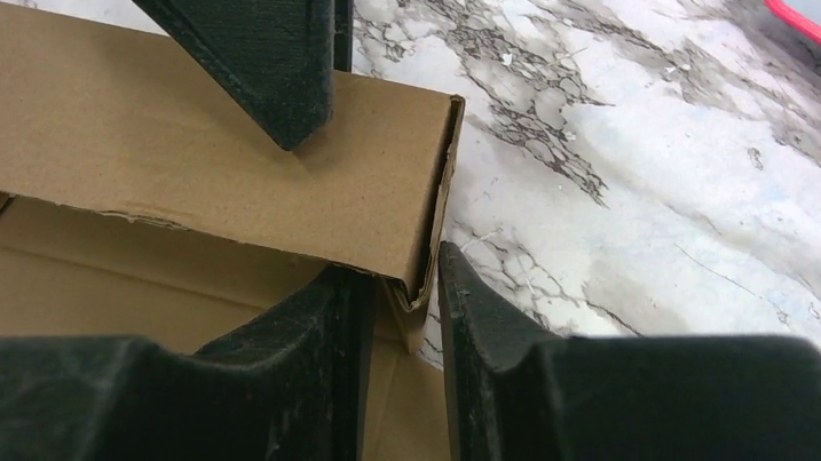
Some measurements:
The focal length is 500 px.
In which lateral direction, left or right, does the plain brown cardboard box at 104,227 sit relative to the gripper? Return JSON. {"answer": "left"}
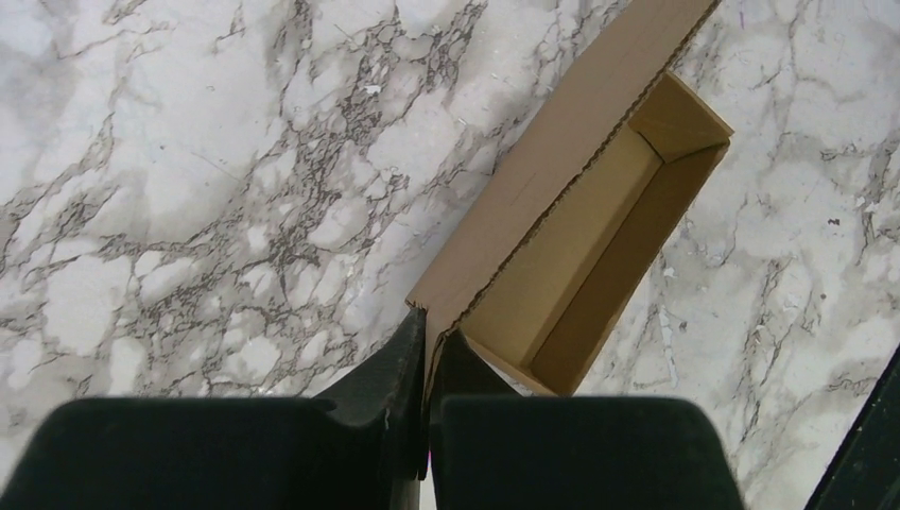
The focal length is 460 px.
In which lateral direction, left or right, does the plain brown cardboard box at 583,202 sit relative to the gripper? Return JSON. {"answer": "right"}
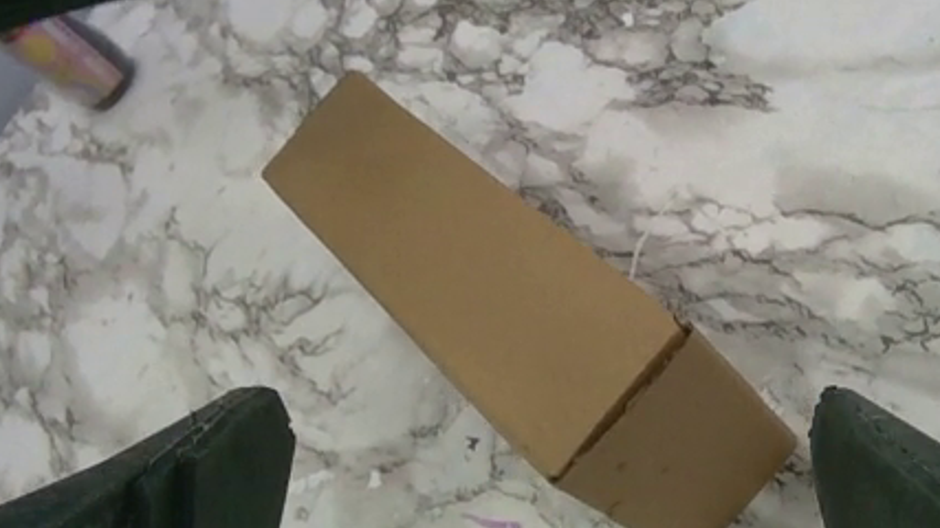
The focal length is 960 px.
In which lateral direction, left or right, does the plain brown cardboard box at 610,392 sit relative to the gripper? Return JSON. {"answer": "right"}
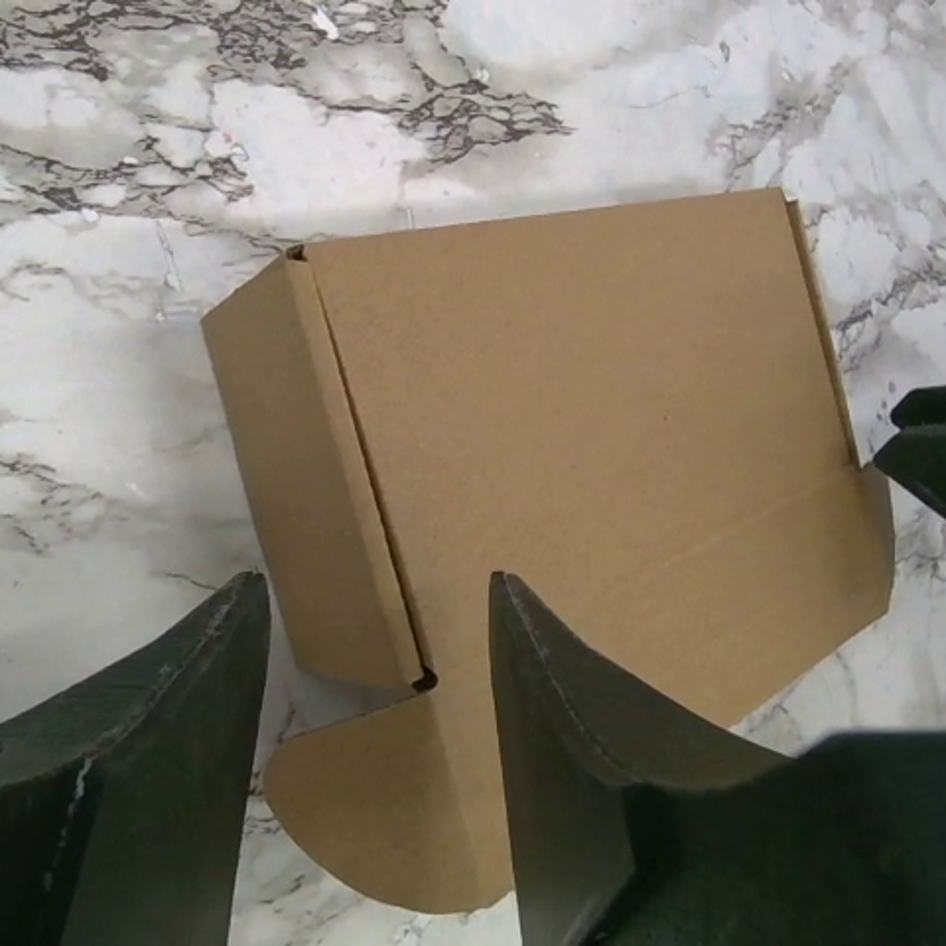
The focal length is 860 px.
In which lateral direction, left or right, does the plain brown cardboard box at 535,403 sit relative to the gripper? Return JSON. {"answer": "right"}
